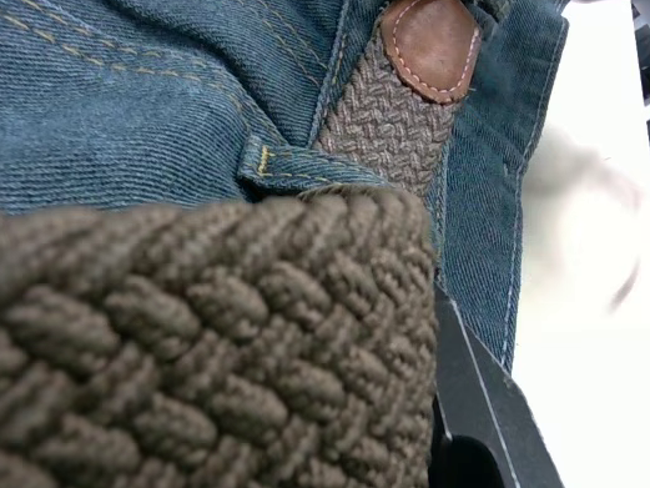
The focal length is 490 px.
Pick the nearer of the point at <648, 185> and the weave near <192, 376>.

The weave near <192, 376> is closer to the camera.

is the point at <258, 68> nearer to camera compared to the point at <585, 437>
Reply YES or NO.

YES

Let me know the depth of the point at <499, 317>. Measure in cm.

Somewhere near 12.8 centimetres.

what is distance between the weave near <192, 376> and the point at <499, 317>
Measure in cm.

It comes to 10.0 centimetres.

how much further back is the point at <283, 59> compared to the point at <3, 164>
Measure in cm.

About 4.1 centimetres further away.

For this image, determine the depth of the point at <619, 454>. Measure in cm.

The camera is 16.8 centimetres from the point at <619, 454>.

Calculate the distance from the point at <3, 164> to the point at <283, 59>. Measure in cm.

roughly 6.5 centimetres

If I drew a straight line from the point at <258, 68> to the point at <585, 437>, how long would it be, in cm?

It's about 15.4 centimetres.

